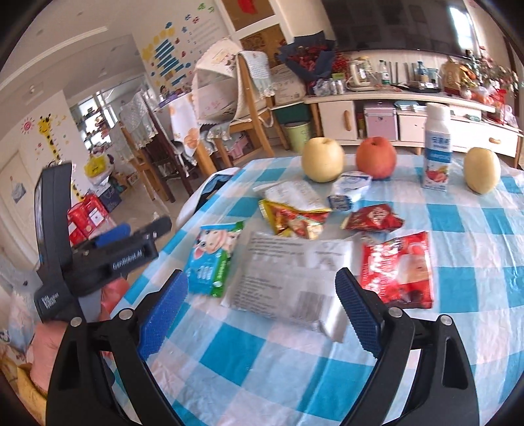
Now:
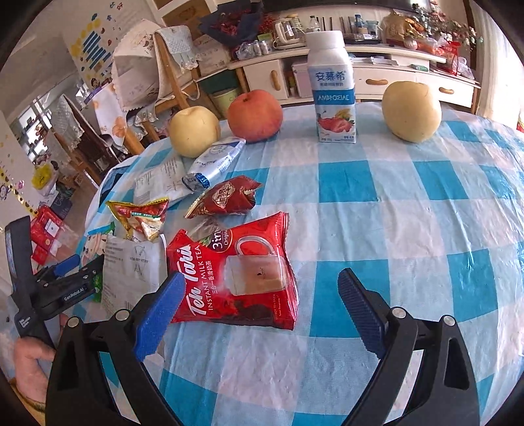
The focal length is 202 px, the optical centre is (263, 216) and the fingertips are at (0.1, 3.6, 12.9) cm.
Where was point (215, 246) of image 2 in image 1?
[396, 247]
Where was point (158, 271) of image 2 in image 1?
[350, 263]
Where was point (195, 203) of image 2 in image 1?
[347, 219]
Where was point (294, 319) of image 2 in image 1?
[432, 301]
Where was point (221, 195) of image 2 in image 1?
[377, 215]
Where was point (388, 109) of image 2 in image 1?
[469, 168]
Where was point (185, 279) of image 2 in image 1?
[374, 270]
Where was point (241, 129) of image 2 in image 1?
[369, 167]
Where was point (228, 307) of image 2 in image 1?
[396, 293]
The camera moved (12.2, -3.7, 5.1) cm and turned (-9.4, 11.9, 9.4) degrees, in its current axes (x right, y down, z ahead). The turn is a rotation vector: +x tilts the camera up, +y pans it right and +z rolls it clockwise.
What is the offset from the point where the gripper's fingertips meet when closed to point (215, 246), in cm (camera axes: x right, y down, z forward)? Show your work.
Match in image 1: (396, 247)
Lens distortion: too large to triangulate
Estimated depth ≈ 13.0 cm
Right of the camera = (x − centre x) × depth ÷ focal length = (215 − 263) × 13.0 ÷ 202 = -3.1 cm
Down from the camera = (y − centre y) × depth ÷ focal length = (246 − 216) × 13.0 ÷ 202 = 1.9 cm
From the fingertips = (right, down, depth) − fingertips = (-3.1, 1.9, 13.0) − (0.1, 3.6, 12.9) = (-3.2, -1.7, 0.1) cm
Between the fingers? maybe
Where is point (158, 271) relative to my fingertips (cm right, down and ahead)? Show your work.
Match in image 1: (350, 263)
Lens distortion: too large to triangulate
Estimated depth ≈ 12.8 cm
Right of the camera ≈ -7.6 cm
Down from the camera ≈ 3.9 cm
From the fingertips = (right, down, depth) − fingertips = (-7.6, 3.9, 12.8) − (0.1, 3.6, 12.9) = (-7.7, 0.3, -0.1) cm
Between the fingers? no
